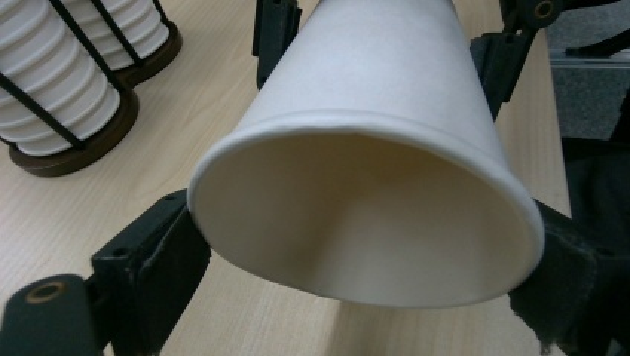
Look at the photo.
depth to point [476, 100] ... 65 millimetres.
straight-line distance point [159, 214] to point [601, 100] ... 1028 millimetres.
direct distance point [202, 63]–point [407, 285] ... 287 millimetres.
